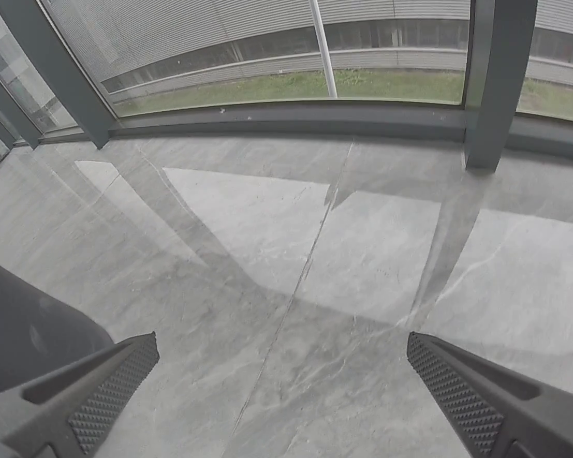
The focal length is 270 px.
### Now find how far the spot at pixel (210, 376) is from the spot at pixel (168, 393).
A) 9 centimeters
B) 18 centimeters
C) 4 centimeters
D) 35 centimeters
A

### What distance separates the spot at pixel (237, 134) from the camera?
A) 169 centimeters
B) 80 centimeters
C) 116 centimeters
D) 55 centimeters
B

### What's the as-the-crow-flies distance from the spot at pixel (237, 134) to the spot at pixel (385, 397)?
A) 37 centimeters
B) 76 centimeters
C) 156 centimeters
B

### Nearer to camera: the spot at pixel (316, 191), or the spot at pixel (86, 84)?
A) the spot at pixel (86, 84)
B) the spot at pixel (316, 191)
B

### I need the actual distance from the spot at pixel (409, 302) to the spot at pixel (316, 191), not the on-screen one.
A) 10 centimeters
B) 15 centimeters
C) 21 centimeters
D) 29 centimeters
D

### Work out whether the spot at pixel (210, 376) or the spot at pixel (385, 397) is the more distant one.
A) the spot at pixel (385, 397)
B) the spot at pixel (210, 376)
B

